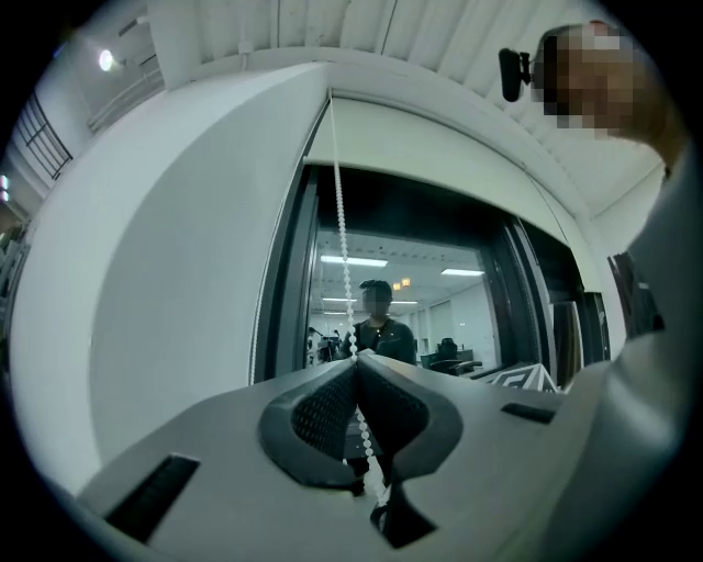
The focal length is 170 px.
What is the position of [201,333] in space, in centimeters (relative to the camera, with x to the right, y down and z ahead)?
(-15.1, 5.4, 12.7)

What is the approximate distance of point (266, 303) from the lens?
27.4 centimetres

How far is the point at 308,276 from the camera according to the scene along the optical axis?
35.2 cm

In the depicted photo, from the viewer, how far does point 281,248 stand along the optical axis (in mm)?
321

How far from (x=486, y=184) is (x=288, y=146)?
807 mm

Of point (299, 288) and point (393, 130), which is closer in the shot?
point (299, 288)

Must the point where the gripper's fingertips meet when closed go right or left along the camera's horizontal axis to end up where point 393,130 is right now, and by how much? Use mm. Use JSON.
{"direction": "right", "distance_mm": 174}

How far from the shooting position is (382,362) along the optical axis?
9.1 cm

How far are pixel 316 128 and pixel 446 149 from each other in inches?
23.26

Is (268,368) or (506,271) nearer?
(268,368)

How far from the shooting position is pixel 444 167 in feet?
1.74

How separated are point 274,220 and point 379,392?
34.6 centimetres

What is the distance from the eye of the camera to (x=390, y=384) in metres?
0.07

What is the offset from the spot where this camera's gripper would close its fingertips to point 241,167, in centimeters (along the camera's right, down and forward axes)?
(-14.9, -19.6, 5.3)

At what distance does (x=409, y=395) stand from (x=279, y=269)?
0.32 metres

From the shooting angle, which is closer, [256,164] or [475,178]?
[256,164]

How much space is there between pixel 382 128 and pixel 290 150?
1.584 ft

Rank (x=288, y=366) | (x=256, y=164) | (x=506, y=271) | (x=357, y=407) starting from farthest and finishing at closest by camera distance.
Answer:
1. (x=506, y=271)
2. (x=288, y=366)
3. (x=256, y=164)
4. (x=357, y=407)

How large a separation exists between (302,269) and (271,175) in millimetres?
196

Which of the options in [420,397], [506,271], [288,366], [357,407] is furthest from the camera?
[506,271]

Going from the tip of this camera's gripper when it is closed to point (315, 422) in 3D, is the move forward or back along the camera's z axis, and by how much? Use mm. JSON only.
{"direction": "back", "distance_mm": 47}

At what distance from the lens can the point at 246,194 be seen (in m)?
0.19

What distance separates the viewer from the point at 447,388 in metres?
0.06

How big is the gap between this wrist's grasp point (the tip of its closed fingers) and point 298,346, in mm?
233

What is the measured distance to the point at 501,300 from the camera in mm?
560

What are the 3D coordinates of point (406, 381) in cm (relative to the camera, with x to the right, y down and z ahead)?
(2.6, 4.8, 6.9)

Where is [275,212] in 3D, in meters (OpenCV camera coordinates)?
(-0.159, -0.139, 0.309)
